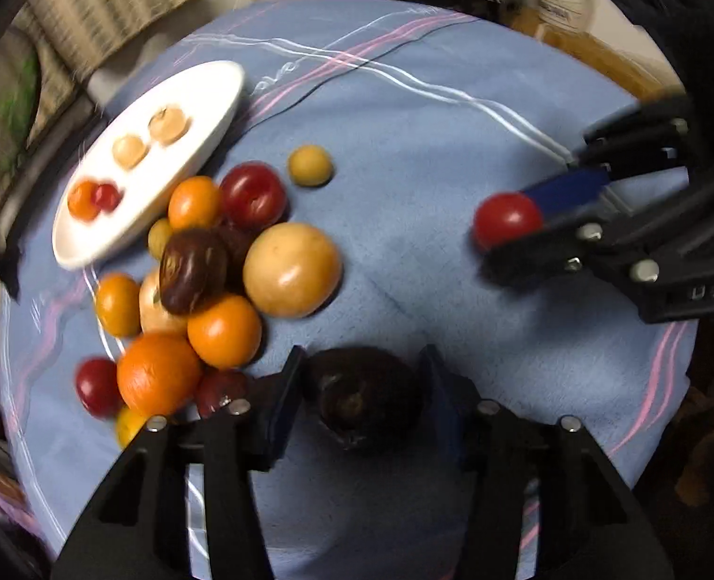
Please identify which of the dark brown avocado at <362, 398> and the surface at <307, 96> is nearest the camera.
The dark brown avocado at <362, 398>.
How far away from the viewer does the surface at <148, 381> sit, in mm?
95 millimeters.
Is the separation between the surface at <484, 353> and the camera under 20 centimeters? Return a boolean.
True
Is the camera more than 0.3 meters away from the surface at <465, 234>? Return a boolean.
False
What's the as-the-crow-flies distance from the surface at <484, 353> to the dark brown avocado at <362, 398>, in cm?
5.9 centimeters.
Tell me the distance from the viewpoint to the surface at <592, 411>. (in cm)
9.5 centimeters.
